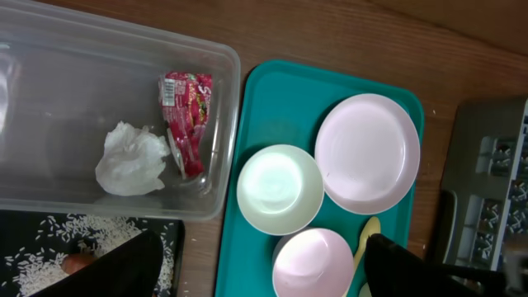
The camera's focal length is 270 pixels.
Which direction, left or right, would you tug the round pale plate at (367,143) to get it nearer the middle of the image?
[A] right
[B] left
B
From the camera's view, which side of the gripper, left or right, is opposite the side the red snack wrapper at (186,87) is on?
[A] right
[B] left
A
